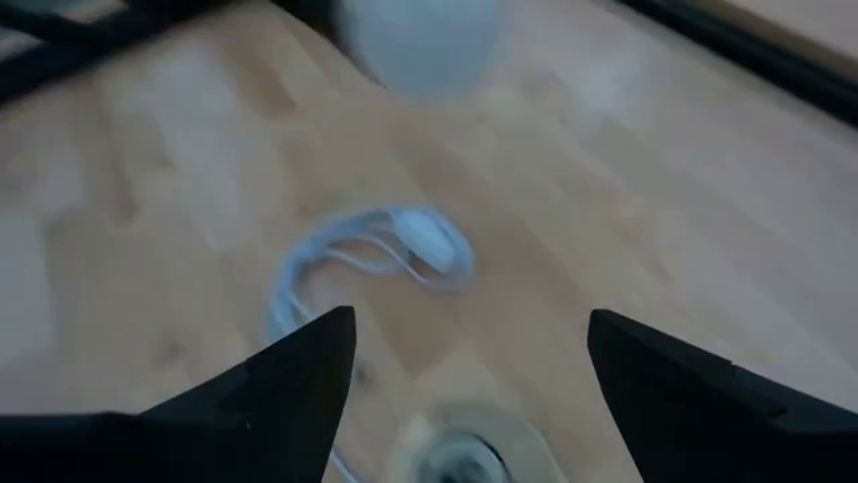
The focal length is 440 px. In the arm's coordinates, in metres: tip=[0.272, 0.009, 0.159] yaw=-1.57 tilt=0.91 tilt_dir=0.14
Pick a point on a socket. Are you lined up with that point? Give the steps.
Socket: pixel (461, 450)
Going straight down, the gripper lands at: (499, 426)
Error right in the picture ≈ -0.022 m
Error up in the picture ≈ -0.013 m
Picture right, in the arm's axes = (cos(yaw), sin(yaw)) = (cos(-1.57), sin(-1.57)) = (0.001, -1.000)
Picture up, in the arm's axes = (-sin(yaw), cos(yaw)) = (1.000, 0.001)
Move = error right × picture right + error up × picture up = -0.022 × (0.001, -1.000) + (-0.013) × (1.000, 0.001) = (-0.013, 0.022) m
New position = tip + move = (0.272, 0.009) + (-0.013, 0.022) = (0.259, 0.031) m
Distance to move = √((-0.013)² + 0.022²) = 0.026 m
Lined up (within 0.02 m)? 0.026 ≥ 0.02, so no
